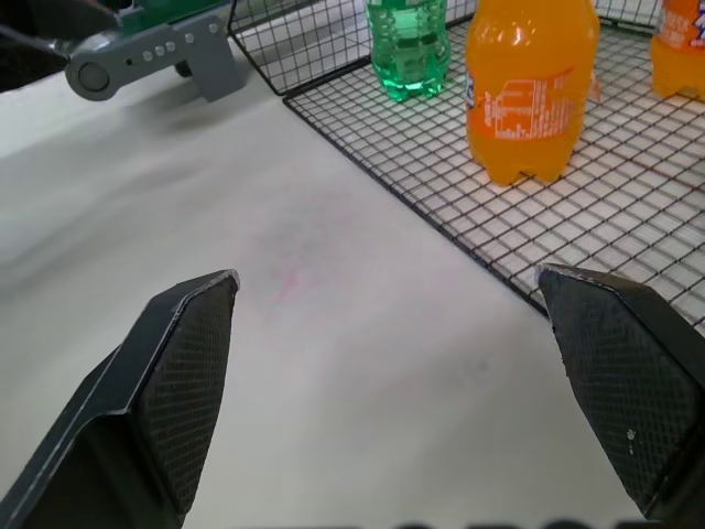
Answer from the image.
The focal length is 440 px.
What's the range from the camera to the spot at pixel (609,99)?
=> 0.281 m
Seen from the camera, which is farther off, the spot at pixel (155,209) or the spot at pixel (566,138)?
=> the spot at pixel (155,209)
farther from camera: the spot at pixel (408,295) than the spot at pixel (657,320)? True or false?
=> true
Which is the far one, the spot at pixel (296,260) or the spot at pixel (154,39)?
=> the spot at pixel (154,39)
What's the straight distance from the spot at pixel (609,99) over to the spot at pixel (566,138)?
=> 0.088 m
